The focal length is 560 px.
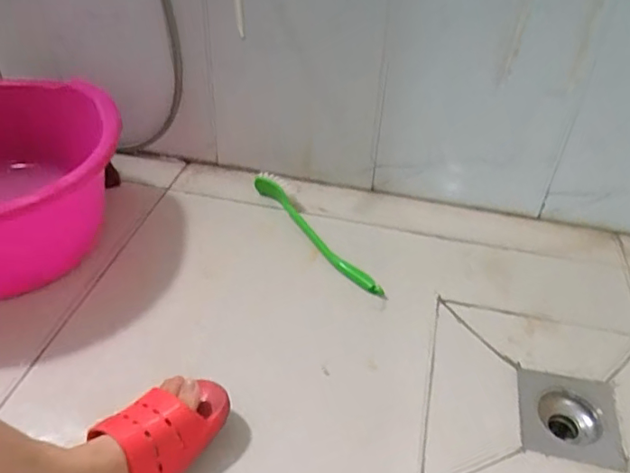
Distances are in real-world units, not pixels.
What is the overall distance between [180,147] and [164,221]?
0.726 ft

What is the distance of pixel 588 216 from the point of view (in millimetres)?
984

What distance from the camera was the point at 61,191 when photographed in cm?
71.3

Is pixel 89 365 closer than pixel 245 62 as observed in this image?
Yes

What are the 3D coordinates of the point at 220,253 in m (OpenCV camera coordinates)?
(-0.143, 0.025, 0.855)

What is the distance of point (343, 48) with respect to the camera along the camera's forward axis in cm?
105.7

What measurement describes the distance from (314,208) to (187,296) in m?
0.30

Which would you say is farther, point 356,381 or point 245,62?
point 245,62

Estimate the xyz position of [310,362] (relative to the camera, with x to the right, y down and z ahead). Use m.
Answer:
(-0.005, 0.160, 0.717)

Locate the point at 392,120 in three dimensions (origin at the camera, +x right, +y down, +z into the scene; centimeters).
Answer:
(13.7, -20.6, 100.0)

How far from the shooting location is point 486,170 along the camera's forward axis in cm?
100.0

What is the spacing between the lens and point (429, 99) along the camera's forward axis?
0.98m

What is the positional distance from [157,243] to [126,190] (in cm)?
17.7

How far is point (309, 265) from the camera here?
81.1cm

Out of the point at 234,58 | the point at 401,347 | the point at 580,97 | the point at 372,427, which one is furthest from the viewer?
the point at 234,58

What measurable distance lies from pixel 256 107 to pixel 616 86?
620 mm

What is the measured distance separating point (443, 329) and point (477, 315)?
2.51 inches

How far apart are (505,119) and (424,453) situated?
1.892ft

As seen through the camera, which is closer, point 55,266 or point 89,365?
point 89,365

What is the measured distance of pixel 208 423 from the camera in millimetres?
625

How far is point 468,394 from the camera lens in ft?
2.41

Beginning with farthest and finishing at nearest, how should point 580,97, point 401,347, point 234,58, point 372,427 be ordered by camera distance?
point 234,58 → point 580,97 → point 401,347 → point 372,427

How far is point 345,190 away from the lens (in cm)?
104.9
